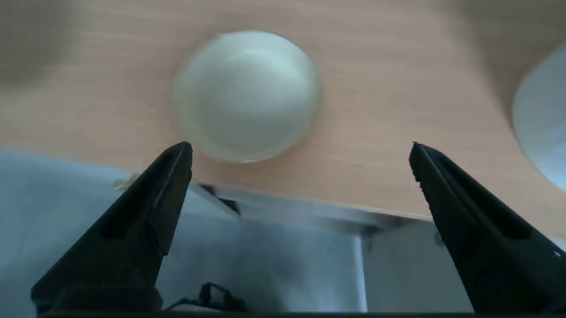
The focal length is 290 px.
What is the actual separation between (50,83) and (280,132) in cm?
28.2

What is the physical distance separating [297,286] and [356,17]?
816 millimetres

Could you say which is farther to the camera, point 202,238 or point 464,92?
point 202,238

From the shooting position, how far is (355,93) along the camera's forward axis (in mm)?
304

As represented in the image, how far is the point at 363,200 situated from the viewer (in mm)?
274

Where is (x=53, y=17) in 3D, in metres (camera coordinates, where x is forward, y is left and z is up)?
(0.364, 0.290, 0.180)

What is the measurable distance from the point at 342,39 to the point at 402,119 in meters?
0.114

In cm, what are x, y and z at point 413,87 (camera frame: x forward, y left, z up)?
(30.3, -13.9, 7.5)

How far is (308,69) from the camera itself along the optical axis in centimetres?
29.8

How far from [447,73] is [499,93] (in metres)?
0.055

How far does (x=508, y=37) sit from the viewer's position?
12.40 inches

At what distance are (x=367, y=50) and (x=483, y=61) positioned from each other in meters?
0.124

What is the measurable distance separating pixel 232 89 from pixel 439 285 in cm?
39.1

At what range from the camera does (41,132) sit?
1.049 feet

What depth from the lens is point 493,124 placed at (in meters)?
0.288

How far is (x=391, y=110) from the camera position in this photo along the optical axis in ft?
0.973

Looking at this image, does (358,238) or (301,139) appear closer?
(301,139)

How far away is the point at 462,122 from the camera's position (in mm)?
289

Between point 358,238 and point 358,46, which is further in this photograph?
point 358,238

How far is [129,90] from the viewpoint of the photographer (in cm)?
32.2

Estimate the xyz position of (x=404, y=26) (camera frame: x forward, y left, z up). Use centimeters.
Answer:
(32.7, -14.1, 15.1)
